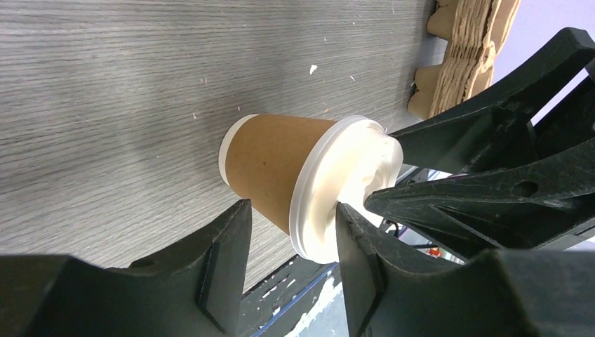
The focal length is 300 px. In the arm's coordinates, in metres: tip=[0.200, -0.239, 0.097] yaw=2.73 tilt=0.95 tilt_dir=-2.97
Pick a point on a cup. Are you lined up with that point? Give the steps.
Cup: pixel (300, 163)
Spot straight below the gripper: (292, 206)
Gap right in the image ≈ 0.012 m
Gap up in the image ≈ 0.018 m
Image right, in the arm's axes = (cos(yaw), sin(yaw)) = (cos(2.73), sin(2.73)) = (-0.916, 0.400)
Image up, in the arm's axes = (-sin(yaw), cos(yaw)) = (-0.400, -0.916)
Move = gap right × image right + gap up × image up = 0.012 × (-0.916, 0.400) + 0.018 × (-0.400, -0.916) = (-0.018, -0.012) m
New position = tip + move = (0.200, -0.239) + (-0.018, -0.012) = (0.182, -0.251) m
Length of the move = √((-0.018)² + (-0.012)²) = 0.022 m
Lined up (within 0.02 m)? 0.022 ≥ 0.02, so no
